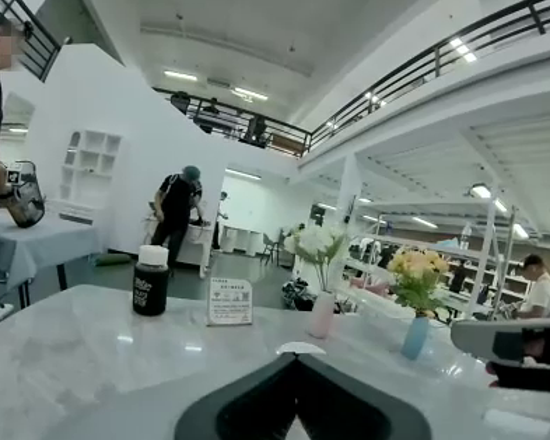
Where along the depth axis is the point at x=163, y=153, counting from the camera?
314.0 centimetres
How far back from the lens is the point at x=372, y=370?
36.1 centimetres
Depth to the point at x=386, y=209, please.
269.3 centimetres
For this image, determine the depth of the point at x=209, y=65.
532.7 centimetres
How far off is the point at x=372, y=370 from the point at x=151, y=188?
353.7 centimetres
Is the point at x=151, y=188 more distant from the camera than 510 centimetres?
nope
